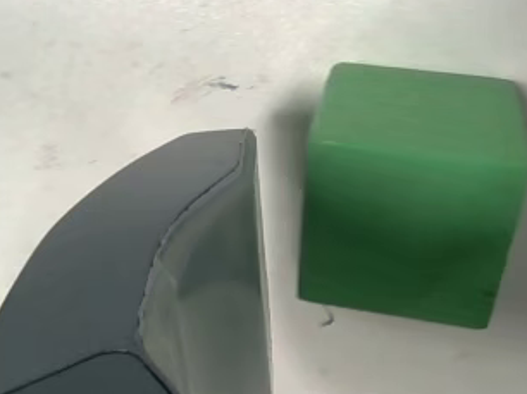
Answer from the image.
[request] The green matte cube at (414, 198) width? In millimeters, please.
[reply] Probably around 39mm.
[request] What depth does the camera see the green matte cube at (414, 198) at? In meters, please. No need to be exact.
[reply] About 0.12m.
